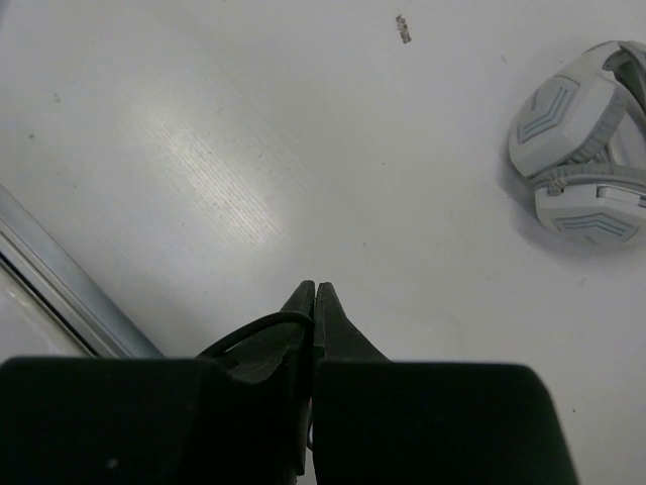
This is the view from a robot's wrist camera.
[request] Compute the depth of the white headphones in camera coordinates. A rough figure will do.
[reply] 0.33 metres
